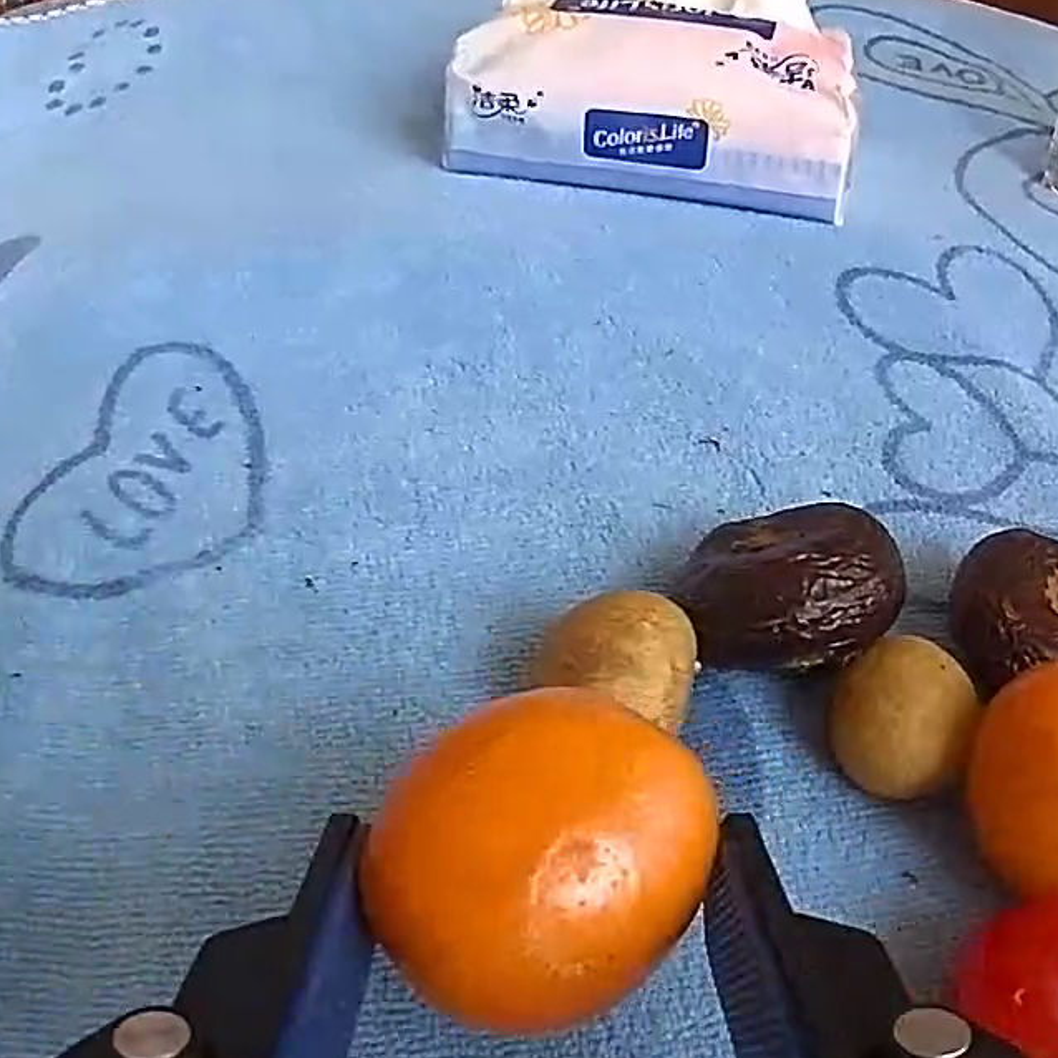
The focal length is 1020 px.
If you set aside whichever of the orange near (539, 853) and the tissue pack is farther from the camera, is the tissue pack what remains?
No
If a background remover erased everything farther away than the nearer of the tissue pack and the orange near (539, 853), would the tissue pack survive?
No
